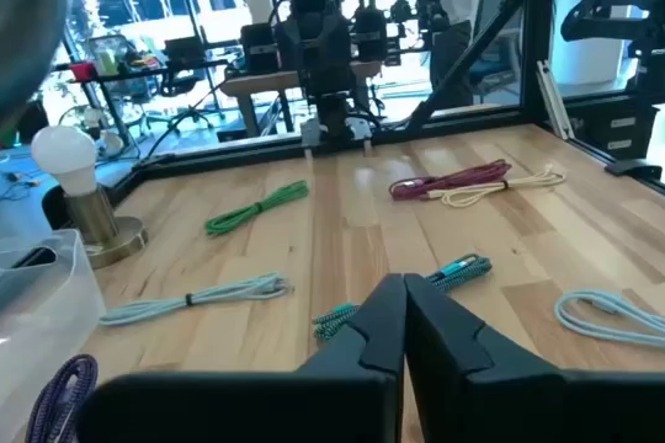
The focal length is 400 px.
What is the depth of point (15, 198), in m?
3.37
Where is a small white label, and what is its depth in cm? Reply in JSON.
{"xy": [618, 145], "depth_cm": 75.3}
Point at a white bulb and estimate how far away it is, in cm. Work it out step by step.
Location: (63, 147)
Endpoints: (64, 127), (64, 188)
Span in pixels = 188 − 127 = 61 px
True span ≈ 6.7 cm
Distance = focal length × true span / span in pixels = 400 × 6.7 / 61 = 43.9 cm
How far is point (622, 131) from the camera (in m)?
0.74
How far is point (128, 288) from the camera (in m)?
0.41
